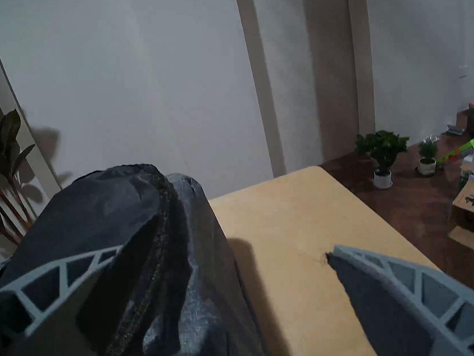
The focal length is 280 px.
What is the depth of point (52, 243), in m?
0.219
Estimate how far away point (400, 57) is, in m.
1.689
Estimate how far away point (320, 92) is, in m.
1.845
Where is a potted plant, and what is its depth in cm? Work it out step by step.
Pixel: (428, 147)
Endpoints: (427, 176), (428, 138)
Span in pixels = √((428 − 427)² + (176 − 138)²) = 38 px
True span ≈ 23.0 cm
Depth = focal length × true span / span in pixels = 280 × 23.0 / 38 = 169.5 cm
